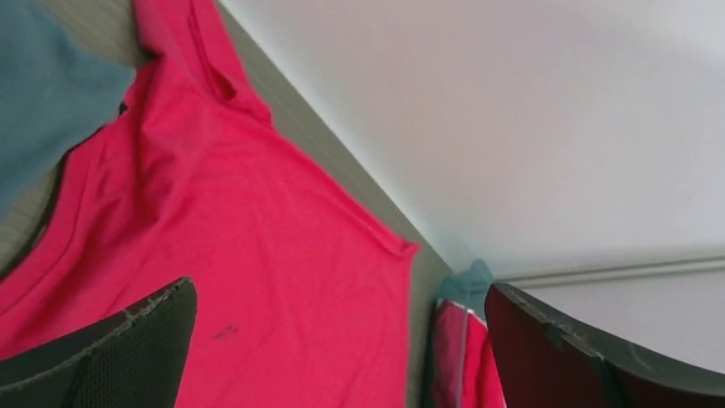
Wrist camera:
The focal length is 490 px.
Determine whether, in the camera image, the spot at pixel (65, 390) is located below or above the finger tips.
Below
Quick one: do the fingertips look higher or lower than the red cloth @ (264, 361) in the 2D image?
Higher
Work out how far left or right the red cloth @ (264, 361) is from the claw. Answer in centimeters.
Left by 8.7 centimeters
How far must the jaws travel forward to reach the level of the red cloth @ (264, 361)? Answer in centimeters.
13.0 centimeters
